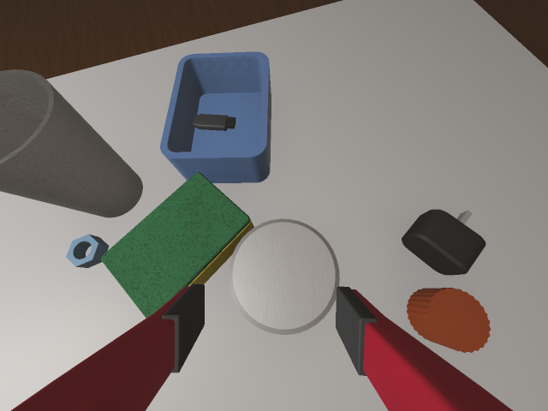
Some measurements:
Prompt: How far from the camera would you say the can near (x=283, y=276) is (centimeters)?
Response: 16.7 centimeters or so.

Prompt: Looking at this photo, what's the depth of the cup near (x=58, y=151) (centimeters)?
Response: 14.1 centimeters from the camera.

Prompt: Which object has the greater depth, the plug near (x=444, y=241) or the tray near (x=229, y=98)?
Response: The tray is more distant.

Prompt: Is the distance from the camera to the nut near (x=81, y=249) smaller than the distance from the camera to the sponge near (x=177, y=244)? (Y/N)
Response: N.

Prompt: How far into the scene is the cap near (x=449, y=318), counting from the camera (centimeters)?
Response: Roughly 15.7 centimeters.

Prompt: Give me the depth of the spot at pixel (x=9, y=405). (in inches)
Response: Roughly 6.9 inches.

